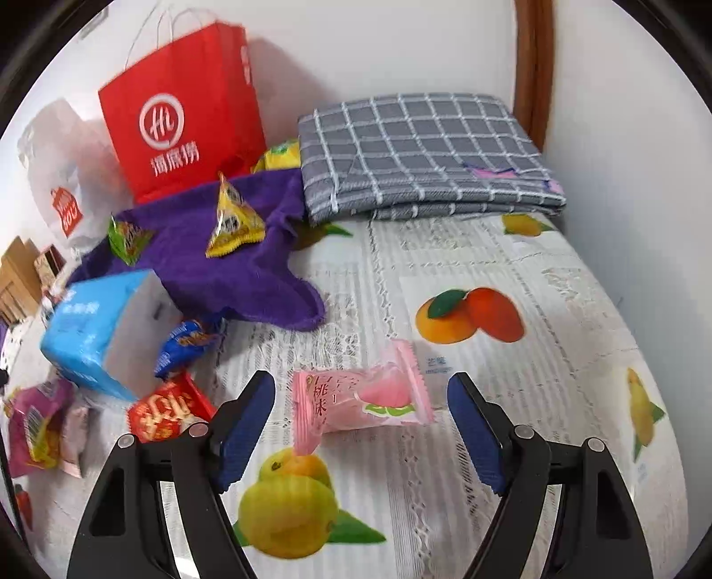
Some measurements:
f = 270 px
Question: I want to know how far the point at (509, 389) is from the camera. In centimetres, please.
Answer: about 14 cm

Question: Give the depth of the point at (582, 205) relative to the camera. In centimetres, please.
Answer: about 32 cm

Question: I want to know how far the point at (192, 297) is from the camera. In centimetres, please.
Answer: about 19 cm

Question: Which one is more distant from the lens: the point at (230, 411) or the point at (547, 148)?
Answer: the point at (547, 148)

Question: Can you tell if the point at (441, 301) is more than 8.3 cm away from the camera?
Answer: yes

Question: What depth would a depth sensor at the camera report for the point at (471, 356)? In centimetres, please.
Answer: about 16 cm

